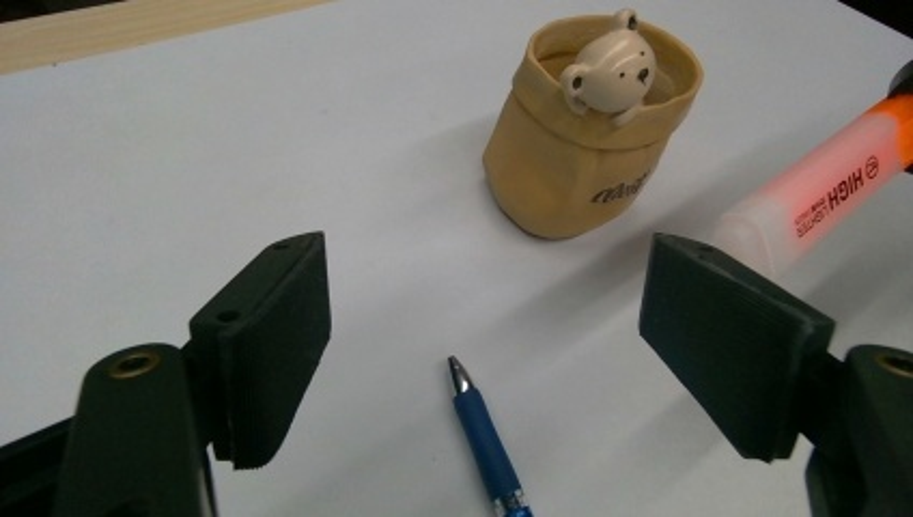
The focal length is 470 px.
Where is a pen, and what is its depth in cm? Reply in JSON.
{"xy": [496, 468], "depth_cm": 16.5}
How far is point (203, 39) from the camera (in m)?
0.30
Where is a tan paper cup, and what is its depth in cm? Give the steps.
Pixel: (569, 164)
Edge pixels: (511, 92), (658, 159)
Span in pixels = √((658 − 511)² + (159 − 92)²) = 162 px
Physical span ≈ 7.2 cm
Depth = focal length × physical span ÷ span in pixels = 470 × 7.2 ÷ 162 = 20.9 cm
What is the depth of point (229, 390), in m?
0.07
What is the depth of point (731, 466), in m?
0.18
